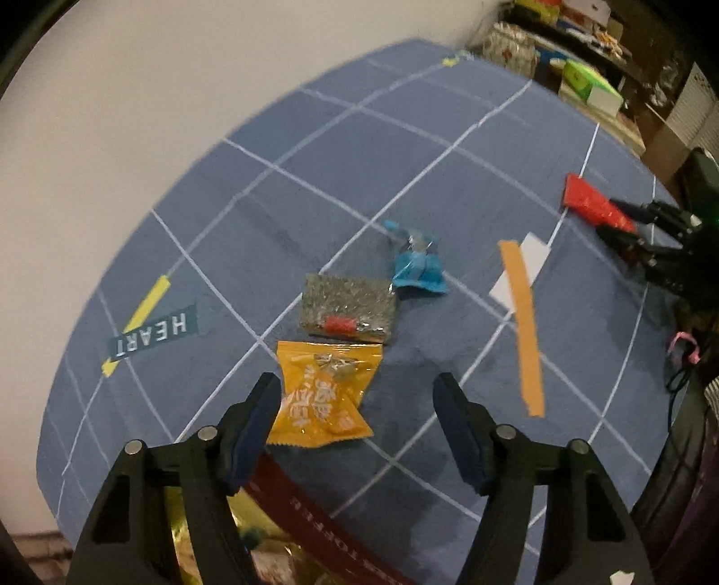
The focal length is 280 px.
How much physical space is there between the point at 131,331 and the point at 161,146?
0.208m

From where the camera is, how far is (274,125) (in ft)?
0.888

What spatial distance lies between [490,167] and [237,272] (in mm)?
250

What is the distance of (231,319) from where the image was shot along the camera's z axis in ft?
0.667

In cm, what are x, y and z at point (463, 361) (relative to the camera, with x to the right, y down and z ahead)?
(7.1, 3.7, 17.5)

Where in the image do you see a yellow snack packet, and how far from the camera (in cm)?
(321, 392), 15.4 cm

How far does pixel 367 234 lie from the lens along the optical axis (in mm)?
211

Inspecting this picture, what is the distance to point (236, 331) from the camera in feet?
0.656

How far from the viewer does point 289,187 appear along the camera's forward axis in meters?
0.236

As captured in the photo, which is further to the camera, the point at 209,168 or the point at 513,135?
the point at 209,168

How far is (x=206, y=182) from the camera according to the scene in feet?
0.838

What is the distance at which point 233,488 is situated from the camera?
6.1 centimetres

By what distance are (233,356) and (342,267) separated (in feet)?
0.355

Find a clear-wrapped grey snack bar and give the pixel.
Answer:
(348, 308)

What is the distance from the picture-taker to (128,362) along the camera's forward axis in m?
0.204

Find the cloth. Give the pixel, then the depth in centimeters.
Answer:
(315, 180), 23.5 centimeters

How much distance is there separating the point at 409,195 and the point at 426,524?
0.255 meters

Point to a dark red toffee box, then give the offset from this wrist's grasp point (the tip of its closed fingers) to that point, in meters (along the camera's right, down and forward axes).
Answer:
[315, 509], offset (-0.029, 0.103, 0.019)

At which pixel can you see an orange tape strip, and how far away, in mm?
(524, 324), 176 mm

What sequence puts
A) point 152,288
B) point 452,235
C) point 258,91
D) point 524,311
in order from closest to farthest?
point 524,311 → point 452,235 → point 152,288 → point 258,91

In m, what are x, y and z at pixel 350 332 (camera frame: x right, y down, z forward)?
(-0.005, 0.016, 0.165)

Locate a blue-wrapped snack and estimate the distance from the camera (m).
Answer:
[418,266], 0.171 m

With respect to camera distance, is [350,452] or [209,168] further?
[209,168]
